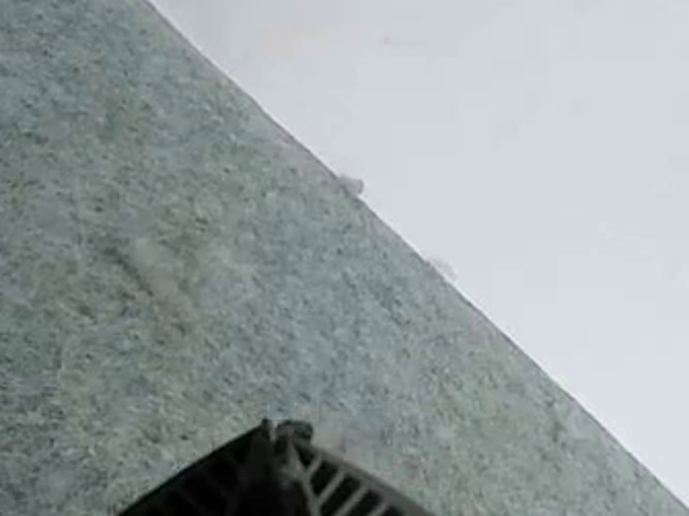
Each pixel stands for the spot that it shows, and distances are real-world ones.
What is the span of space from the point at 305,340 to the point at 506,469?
0.128 m

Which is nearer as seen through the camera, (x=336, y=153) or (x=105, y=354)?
(x=105, y=354)

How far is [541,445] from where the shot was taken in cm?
48.4

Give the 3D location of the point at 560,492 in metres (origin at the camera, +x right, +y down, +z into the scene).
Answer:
(0.109, 0.119, 0.465)

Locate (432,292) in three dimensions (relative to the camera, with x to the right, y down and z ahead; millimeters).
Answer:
(49, 19, 512)

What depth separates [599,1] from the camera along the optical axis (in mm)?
493

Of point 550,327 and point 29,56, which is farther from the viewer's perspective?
point 550,327

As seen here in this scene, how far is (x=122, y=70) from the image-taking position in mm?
430

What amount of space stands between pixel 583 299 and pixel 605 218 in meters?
0.056

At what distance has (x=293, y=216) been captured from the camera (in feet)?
1.486

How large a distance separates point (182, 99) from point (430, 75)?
0.481 ft

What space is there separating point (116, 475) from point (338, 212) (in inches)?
9.81

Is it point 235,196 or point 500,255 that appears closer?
point 235,196

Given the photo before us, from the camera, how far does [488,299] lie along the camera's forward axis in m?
0.585

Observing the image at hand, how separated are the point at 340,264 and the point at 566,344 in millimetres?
204

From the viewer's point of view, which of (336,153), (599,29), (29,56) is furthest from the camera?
(336,153)

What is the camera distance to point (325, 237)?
0.463m

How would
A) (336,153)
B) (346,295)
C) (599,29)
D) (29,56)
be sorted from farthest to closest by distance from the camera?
(336,153) > (599,29) > (346,295) > (29,56)

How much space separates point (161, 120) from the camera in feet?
1.395

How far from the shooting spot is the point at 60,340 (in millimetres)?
289

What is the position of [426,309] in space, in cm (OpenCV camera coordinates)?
(4.4, 2.7, 49.1)

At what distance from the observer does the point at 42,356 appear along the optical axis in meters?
0.279

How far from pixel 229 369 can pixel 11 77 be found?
14.4cm
